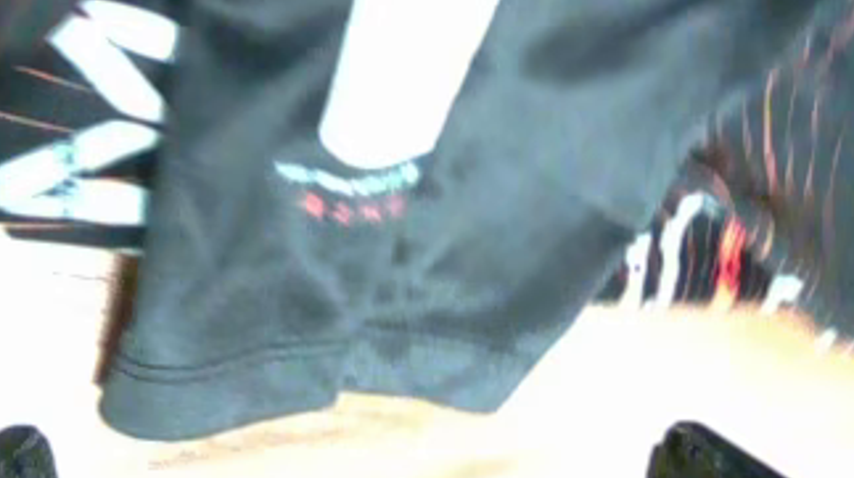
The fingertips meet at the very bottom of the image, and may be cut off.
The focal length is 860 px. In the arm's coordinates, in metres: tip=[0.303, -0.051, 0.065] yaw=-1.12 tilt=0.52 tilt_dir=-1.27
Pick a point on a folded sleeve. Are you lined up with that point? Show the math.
Folded sleeve: at (403, 191)
Where the gripper would land: (151, 180)
Offset right in the picture ≈ 0.051 m
Offset up in the picture ≈ -0.018 m
Picture right, in the arm's axes = (cos(yaw), sin(yaw)) = (cos(-1.12), sin(-1.12)) = (0.436, -0.900)
Picture up, in the arm's axes = (-sin(yaw), cos(yaw)) = (0.900, 0.436)
Move = offset right · picture right + offset up · picture up = 0.051 · (0.436, -0.900) + (-0.018) · (0.900, 0.436) = (0.006, -0.054) m
Target = tip + move = (0.303, -0.051) + (0.006, -0.054) = (0.309, -0.105) m
Length of the move = √(0.006² + (-0.054)²) = 0.054 m
Lined up (within 0.02 m)? 0.054 ≥ 0.02, so no
